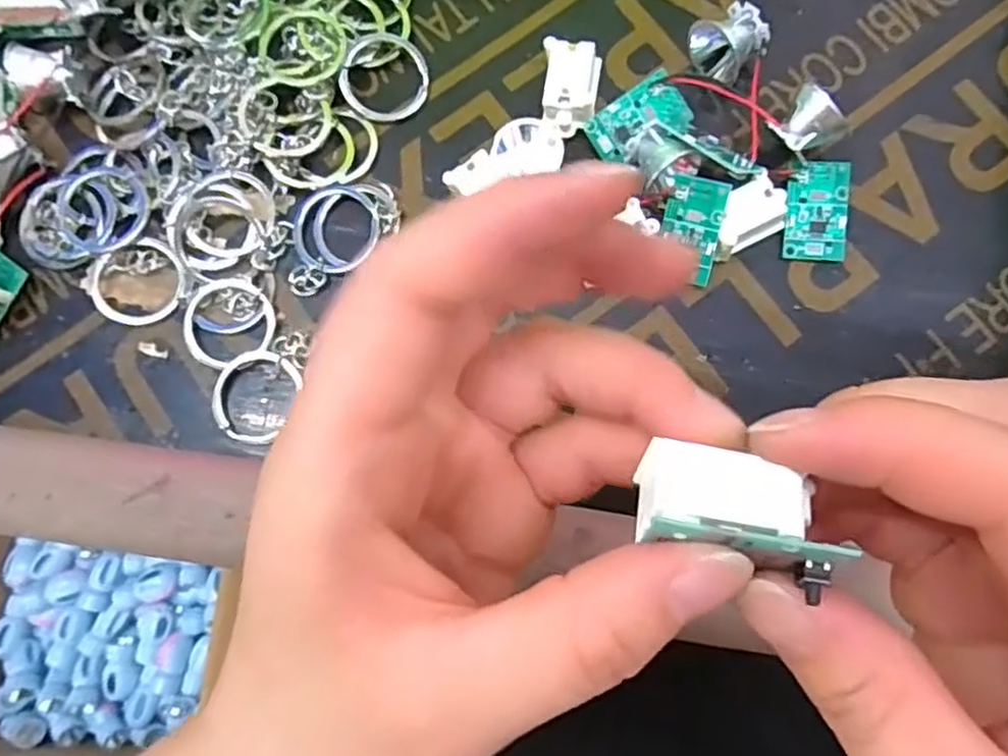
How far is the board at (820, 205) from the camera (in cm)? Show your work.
Opposite edges: (820, 161), (813, 262)
Actual span ≈ 3.3 cm
Span in the image = √((820 - 813)² + (262 - 161)²) = 101 px
Focal length ≈ 730 px
Depth = focal length × actual span / span in the image = 730 × 3.3 / 101 = 23.9 cm
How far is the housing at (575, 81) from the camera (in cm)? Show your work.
Opposite edges: (570, 41), (568, 138)
Actual span ≈ 3.3 cm
Span in the image = √((570 - 568)² + (138 - 41)²) = 97 px
Depth = focal length × actual span / span in the image = 730 × 3.3 / 97 = 24.8 cm
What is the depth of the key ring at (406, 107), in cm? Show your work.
Opposite edges: (337, 80), (430, 80)
Actual span ≈ 3.2 cm
Span in the image = 430 - 337 = 93 px
Depth = focal length × actual span / span in the image = 730 × 3.2 / 93 = 25.1 cm
